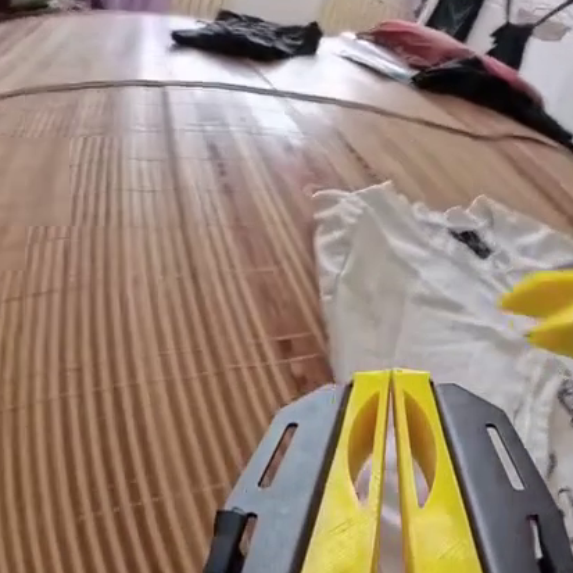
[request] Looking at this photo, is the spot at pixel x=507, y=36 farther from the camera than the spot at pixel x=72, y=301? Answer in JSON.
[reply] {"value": true}
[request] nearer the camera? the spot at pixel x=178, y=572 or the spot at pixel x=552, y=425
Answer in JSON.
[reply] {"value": "spot at pixel x=178, y=572"}
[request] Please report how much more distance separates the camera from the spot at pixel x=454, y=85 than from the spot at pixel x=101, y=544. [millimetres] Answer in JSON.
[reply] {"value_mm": 1377}
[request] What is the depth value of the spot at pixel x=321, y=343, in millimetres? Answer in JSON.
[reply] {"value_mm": 479}
